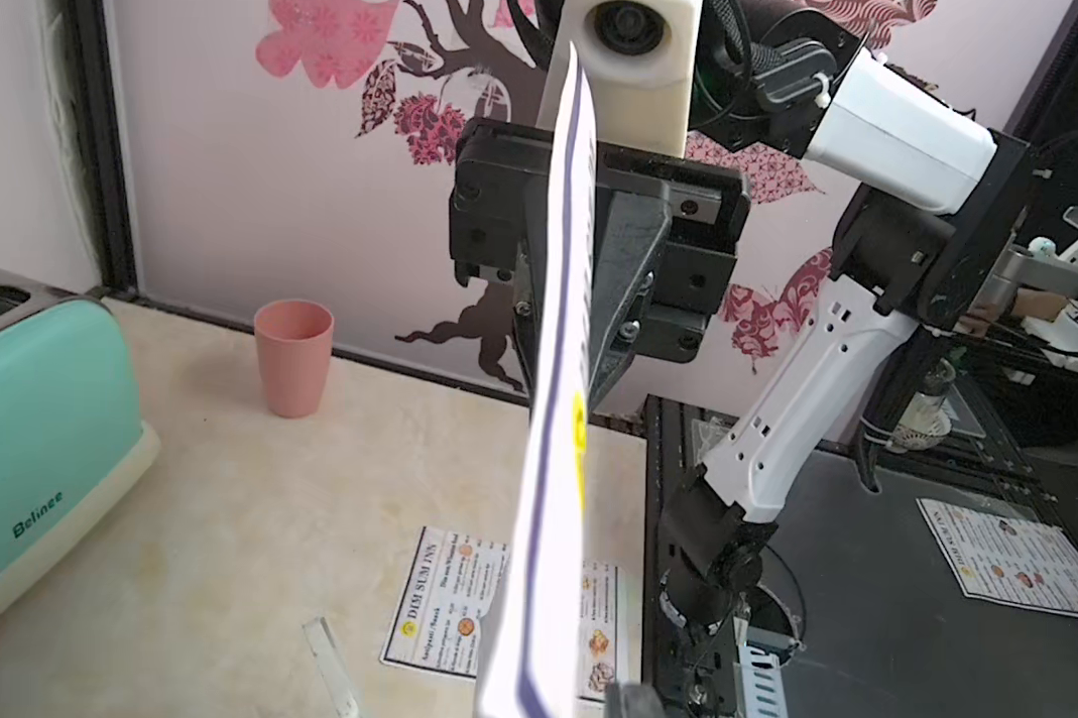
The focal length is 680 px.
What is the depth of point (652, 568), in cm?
69.2
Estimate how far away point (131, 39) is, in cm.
76.7
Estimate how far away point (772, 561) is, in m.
0.730
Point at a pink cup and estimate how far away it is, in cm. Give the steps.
Location: (292, 324)
Edges: (293, 300), (293, 417)
Span in the image = 417 − 300 = 117 px
Physical span ≈ 12.1 cm
Depth = focal length × physical span / span in the image = 680 × 12.1 / 117 = 70.3 cm
